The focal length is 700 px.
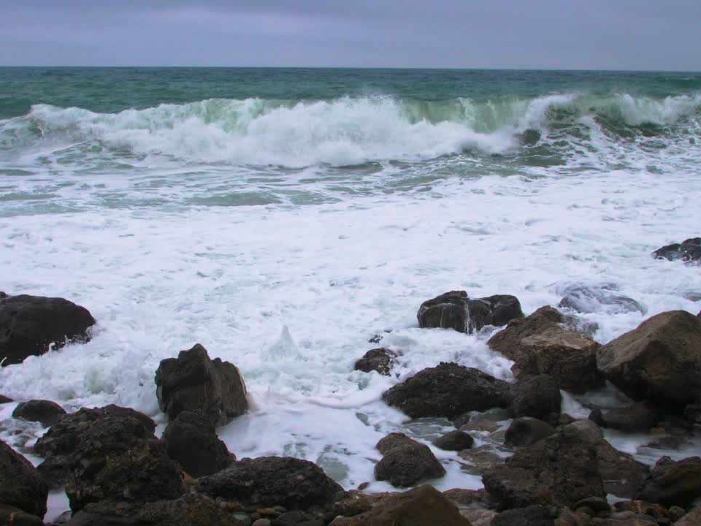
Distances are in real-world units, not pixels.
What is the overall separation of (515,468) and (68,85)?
101 ft

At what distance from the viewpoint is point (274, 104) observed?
19.5m

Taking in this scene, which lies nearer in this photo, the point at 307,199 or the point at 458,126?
the point at 307,199

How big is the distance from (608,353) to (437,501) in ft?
8.60

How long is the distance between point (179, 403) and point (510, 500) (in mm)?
2158

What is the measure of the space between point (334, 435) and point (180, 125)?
14.7 meters

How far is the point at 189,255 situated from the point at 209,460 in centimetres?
439

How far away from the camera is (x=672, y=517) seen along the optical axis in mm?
3226

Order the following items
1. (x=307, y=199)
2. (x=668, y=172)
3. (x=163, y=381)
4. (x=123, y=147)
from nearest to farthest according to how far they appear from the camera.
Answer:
(x=163, y=381) → (x=307, y=199) → (x=668, y=172) → (x=123, y=147)

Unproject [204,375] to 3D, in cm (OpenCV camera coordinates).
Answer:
(-94, 72, 443)

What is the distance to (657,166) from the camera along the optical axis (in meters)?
14.4

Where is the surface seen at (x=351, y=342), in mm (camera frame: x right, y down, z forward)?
(8, 647, 5685)

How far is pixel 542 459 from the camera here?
346 centimetres

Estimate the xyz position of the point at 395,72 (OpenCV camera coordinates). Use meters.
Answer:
(3.70, -15.70, 57.48)

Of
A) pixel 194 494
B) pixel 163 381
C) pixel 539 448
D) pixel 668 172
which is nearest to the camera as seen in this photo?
pixel 194 494

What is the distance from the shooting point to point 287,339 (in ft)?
18.1

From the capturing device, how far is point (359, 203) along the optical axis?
10.9m

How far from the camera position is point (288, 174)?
13917mm

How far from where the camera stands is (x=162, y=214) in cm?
985

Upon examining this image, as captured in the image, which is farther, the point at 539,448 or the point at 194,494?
the point at 539,448

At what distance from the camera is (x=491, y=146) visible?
16.9 m

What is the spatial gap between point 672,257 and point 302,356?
4.49 meters

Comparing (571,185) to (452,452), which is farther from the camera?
(571,185)
